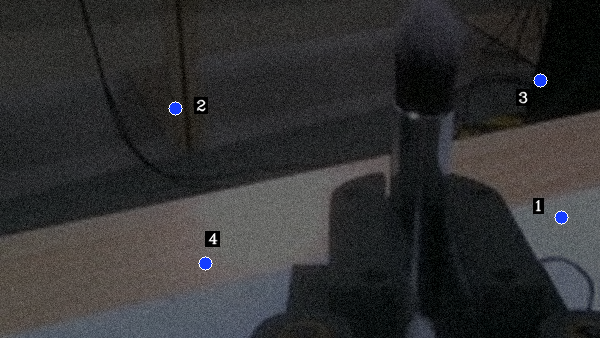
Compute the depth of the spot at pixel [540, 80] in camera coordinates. approx. 1.47m
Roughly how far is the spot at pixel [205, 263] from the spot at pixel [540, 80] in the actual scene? approx. 1.28m
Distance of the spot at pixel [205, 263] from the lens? approx. 0.37m
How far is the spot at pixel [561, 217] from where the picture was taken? approx. 0.38m
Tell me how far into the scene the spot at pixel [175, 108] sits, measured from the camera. approx. 1.55m
